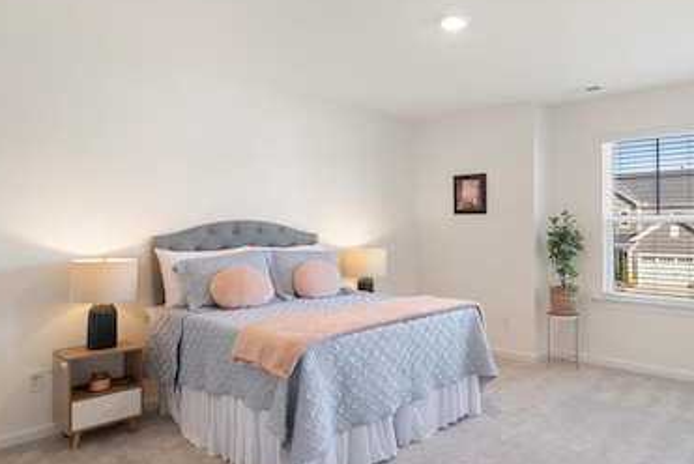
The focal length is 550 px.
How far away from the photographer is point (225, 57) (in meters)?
3.90

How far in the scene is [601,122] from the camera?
4695 mm

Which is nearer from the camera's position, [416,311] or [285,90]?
[416,311]

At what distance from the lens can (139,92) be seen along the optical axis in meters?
4.12

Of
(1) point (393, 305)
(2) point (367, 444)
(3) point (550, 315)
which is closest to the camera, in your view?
(2) point (367, 444)

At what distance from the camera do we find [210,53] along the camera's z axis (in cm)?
382

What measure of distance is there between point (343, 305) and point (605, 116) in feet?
9.61

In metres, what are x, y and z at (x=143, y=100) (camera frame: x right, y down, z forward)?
(-1.41, -0.94, 4.14)

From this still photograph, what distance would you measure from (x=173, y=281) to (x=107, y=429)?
1.00 meters

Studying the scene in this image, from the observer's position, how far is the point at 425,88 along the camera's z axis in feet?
15.0

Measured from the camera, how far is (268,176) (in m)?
4.82

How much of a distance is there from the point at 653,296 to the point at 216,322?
140 inches

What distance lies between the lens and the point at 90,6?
3.11 meters

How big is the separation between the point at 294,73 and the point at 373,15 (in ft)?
4.39

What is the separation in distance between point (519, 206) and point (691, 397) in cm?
216

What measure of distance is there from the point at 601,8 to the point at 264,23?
1.88 meters

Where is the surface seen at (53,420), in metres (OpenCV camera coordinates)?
(-1.79, 1.17, 3.75)

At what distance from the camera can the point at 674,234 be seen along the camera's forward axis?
4.31 m

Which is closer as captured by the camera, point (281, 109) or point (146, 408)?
point (146, 408)

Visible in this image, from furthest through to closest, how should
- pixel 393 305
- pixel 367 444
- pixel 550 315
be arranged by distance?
pixel 550 315 → pixel 393 305 → pixel 367 444

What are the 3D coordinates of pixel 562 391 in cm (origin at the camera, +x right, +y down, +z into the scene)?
(166, 123, 404)

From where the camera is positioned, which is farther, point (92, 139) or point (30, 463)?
point (92, 139)

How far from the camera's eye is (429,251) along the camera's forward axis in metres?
5.91
